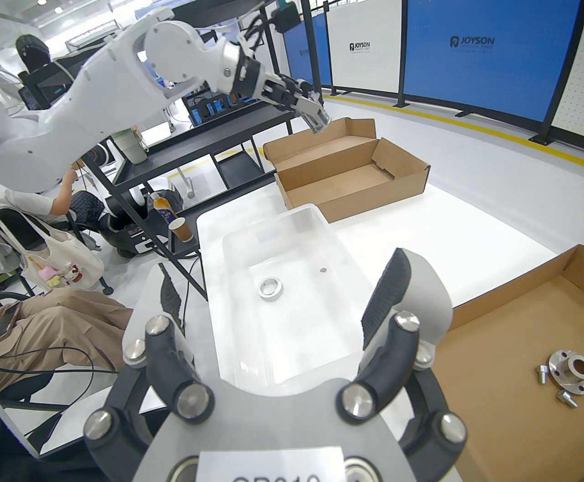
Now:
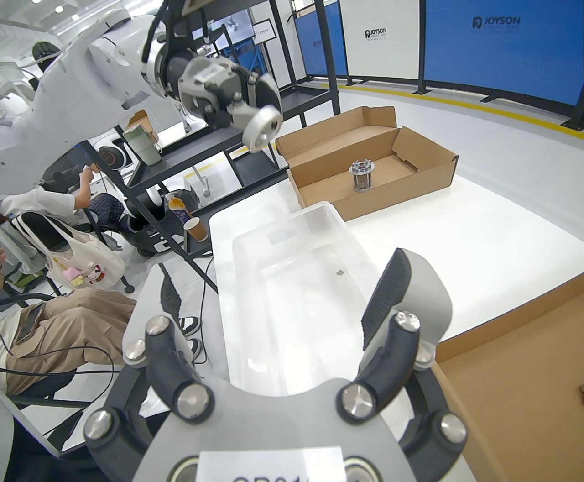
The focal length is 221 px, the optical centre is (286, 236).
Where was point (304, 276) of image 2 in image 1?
[290, 273]
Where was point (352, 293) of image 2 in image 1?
[335, 290]
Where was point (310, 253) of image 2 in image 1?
[296, 252]
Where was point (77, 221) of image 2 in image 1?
[55, 219]
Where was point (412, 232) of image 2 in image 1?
[388, 233]
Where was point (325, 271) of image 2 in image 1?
[310, 269]
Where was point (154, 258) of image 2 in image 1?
[135, 258]
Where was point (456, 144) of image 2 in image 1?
[430, 155]
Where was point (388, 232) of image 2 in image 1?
[368, 233]
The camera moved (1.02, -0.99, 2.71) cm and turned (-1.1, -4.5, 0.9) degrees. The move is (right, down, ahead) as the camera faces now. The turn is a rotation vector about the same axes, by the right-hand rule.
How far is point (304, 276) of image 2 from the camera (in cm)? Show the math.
Match in image 1: (290, 273)
Lens distortion: small
Corrected for the turn = (290, 273) rotated by (1.1, 4.5, -0.9) degrees = (308, 269)
Shift in y = 269 − 276 = -7 px, too small to triangulate
Estimated depth ≈ 41.7 cm
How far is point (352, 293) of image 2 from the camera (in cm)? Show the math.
Match in image 1: (335, 290)
Lens distortion: small
Corrected for the turn = (335, 290) rotated by (1.1, 4.5, -0.9) degrees = (354, 286)
Shift in y = 286 − 293 = -7 px, too small to triangulate
Estimated depth ≈ 36.1 cm
